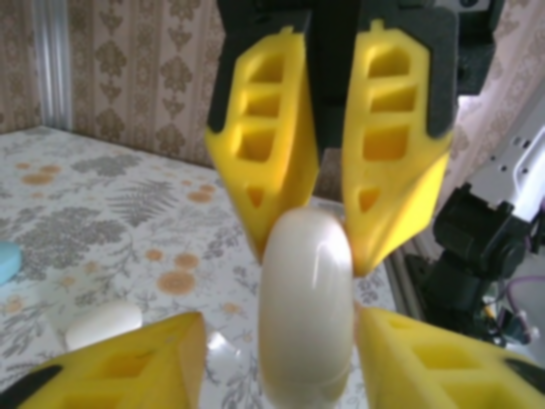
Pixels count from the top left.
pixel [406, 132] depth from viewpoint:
81 millimetres
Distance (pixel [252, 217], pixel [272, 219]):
5 millimetres
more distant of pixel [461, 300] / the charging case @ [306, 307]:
Pixel [461, 300]
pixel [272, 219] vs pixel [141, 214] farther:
Pixel [141, 214]
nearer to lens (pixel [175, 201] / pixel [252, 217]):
Pixel [252, 217]
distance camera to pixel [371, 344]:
75 millimetres
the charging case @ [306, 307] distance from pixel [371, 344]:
19 millimetres
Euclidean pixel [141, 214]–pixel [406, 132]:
448 millimetres
